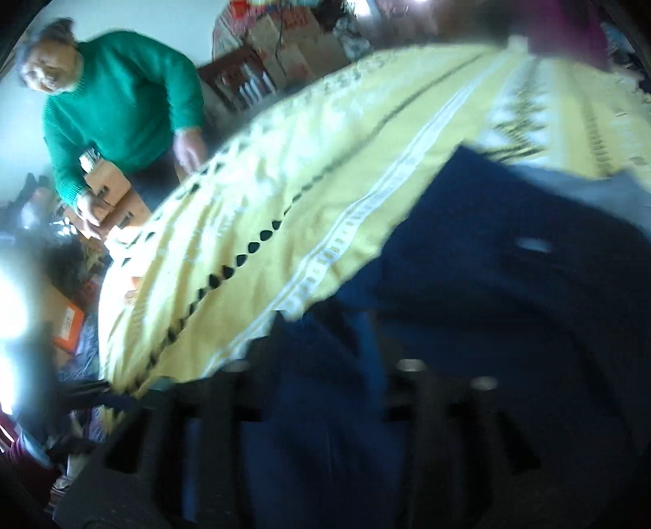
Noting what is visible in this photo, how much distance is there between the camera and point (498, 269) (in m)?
0.120

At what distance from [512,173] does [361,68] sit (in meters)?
0.790

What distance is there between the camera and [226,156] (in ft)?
1.752

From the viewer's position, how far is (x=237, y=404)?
0.063 m

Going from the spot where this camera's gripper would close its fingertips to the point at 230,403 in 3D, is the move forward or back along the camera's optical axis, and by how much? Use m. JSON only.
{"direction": "back", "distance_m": 0.068}

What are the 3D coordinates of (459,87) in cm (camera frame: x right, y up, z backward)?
(26.0, 32.4, -32.7)

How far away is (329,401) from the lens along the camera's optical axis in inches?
4.56

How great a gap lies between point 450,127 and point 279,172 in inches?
9.62

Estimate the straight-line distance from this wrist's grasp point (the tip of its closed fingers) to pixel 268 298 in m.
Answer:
0.084

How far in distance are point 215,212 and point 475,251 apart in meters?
0.342

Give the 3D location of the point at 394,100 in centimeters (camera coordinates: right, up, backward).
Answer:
(13.3, 28.9, -36.8)

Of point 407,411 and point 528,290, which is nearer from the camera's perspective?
point 407,411

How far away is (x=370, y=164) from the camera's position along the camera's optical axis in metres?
0.266

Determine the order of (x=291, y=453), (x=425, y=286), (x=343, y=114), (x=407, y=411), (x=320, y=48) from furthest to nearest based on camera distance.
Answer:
1. (x=320, y=48)
2. (x=343, y=114)
3. (x=425, y=286)
4. (x=291, y=453)
5. (x=407, y=411)

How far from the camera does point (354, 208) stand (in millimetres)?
229

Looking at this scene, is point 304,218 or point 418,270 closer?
point 418,270

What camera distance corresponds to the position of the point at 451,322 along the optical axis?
0.121 meters

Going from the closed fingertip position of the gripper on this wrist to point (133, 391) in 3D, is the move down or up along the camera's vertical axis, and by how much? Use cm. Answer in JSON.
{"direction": "down", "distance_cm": 9.8}

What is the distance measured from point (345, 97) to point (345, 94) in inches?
1.53

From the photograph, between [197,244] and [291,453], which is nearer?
[291,453]

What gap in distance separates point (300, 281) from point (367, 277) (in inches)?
2.32

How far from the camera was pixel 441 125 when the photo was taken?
26.5 centimetres

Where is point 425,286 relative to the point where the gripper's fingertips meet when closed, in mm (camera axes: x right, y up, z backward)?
(61, 23, -10)

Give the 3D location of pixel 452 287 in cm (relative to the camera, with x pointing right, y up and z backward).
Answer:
(7.6, -1.4, -13.0)

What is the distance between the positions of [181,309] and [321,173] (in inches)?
8.84

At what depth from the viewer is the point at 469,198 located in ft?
0.527

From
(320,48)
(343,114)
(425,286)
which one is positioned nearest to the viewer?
(425,286)
